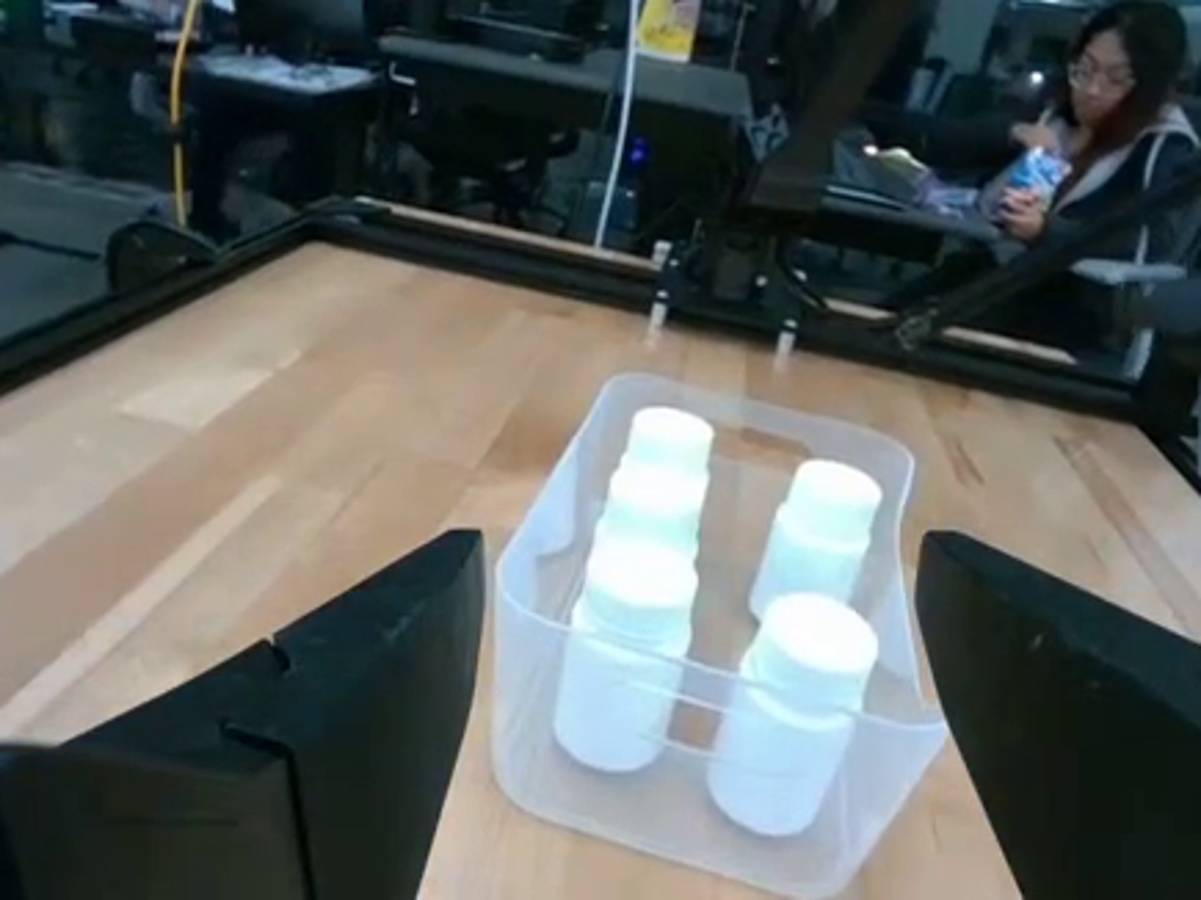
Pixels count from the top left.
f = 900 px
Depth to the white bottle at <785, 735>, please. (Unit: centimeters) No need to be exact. The depth of the white bottle at <785, 735> is 25 centimeters.
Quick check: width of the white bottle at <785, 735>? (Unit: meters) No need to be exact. Width-wise, the white bottle at <785, 735> comes in at 0.03 meters.
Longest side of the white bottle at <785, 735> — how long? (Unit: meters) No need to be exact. The real-world length of the white bottle at <785, 735> comes to approximately 0.07 meters.
